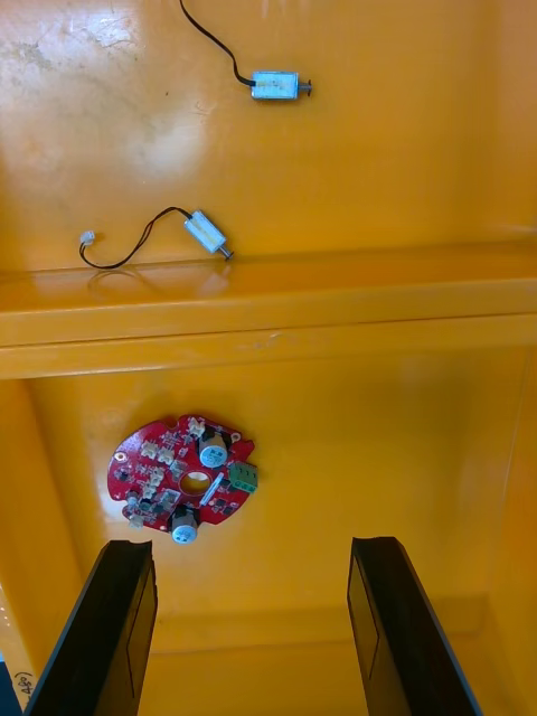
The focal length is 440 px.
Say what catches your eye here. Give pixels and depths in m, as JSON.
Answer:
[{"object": "round red circuit board", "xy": [180, 476], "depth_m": 0.271}]

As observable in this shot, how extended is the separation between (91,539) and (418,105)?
0.332 m

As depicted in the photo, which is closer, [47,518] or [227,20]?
[227,20]

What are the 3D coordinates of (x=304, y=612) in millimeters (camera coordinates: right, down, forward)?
(36, 202, 331)

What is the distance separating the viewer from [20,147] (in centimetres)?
21.6

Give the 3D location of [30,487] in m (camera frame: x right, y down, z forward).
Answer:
(-0.136, 0.084, 0.262)

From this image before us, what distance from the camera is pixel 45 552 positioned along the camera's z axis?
0.273m

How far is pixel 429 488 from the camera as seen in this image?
0.293 metres

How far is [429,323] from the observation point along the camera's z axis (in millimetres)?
184

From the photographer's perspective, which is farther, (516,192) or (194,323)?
(516,192)

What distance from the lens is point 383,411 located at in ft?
0.887

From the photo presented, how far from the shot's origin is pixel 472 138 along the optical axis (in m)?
0.218

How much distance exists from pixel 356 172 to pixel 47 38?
6.23 inches

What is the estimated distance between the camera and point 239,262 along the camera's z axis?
23.5 centimetres

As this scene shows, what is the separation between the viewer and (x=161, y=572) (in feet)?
1.035

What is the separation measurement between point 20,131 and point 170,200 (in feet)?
0.259

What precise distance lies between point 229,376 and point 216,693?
0.249 meters

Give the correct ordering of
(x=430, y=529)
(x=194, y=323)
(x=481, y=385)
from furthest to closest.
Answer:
1. (x=430, y=529)
2. (x=481, y=385)
3. (x=194, y=323)
